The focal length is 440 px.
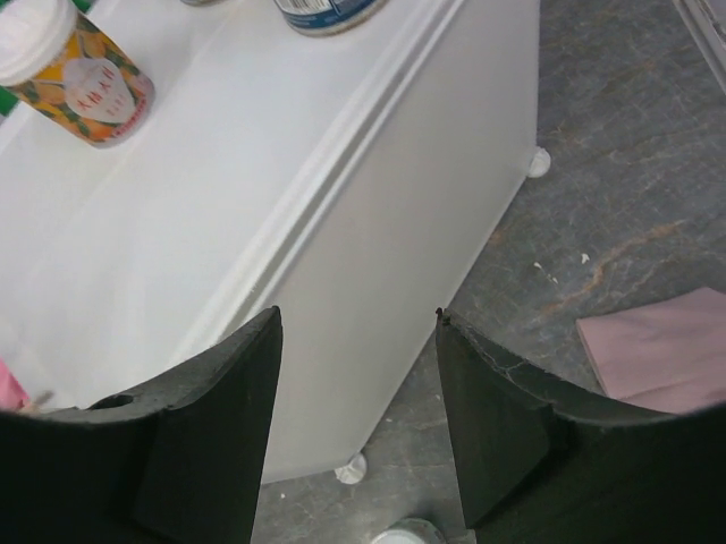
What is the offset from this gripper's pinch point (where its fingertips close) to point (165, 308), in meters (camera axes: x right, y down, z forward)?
(-0.104, 0.002, 0.088)

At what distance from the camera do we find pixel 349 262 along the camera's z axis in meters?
0.272

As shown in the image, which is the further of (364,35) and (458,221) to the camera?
(458,221)

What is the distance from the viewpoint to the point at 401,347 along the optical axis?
1.407 feet

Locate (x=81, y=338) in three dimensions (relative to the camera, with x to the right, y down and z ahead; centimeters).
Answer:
(-16.1, 3.7, 25.1)

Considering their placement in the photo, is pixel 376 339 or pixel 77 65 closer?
pixel 77 65

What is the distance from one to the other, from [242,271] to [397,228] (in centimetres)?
11.8

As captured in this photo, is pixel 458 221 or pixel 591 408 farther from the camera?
pixel 458 221

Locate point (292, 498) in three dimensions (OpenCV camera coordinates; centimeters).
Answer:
(-7.9, 25.1, 49.1)

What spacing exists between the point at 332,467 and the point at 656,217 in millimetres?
416

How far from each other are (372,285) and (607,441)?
0.266m

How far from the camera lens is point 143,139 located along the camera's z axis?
296 mm

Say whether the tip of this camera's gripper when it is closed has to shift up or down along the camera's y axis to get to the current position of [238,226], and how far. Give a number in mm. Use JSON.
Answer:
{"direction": "up", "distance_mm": 42}

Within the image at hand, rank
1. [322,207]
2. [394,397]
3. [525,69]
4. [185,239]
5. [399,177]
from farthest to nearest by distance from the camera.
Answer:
[394,397] → [525,69] → [399,177] → [185,239] → [322,207]

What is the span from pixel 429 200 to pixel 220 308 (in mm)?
172

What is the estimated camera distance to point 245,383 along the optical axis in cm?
10.3

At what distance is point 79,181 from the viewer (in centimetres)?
30.3

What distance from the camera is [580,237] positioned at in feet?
1.560

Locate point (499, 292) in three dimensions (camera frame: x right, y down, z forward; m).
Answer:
(0.150, 0.021, 0.486)

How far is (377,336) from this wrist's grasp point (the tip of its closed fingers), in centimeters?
21.6

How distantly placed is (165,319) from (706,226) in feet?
1.630

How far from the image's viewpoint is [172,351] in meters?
0.226

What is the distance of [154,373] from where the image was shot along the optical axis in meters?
0.225

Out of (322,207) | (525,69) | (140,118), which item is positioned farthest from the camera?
(525,69)

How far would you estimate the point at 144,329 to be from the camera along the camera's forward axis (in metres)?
0.237

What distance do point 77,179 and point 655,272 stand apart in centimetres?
51.3

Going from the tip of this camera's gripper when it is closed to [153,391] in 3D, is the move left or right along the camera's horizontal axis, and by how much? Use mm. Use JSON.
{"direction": "left", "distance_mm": 37}
